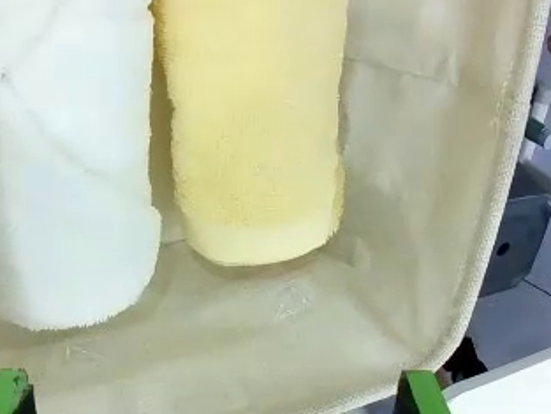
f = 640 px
How far away from the viewer does the yellow towel at [250, 44] sit? (in cm) Number only.
23.7
Depth to the point at [437, 212], please. (in cm) Number only.
28.4
Looking at this photo, is the point at [495, 208] farther from the camera than the white towel at [44, 97]? True or false?
True.
Where along the depth axis is the point at [407, 409], counting from the camera? (in cm) Number only.
12.8
Checking: how far is the point at [80, 76] from my camera right now? (in cm) Number only.
20.4
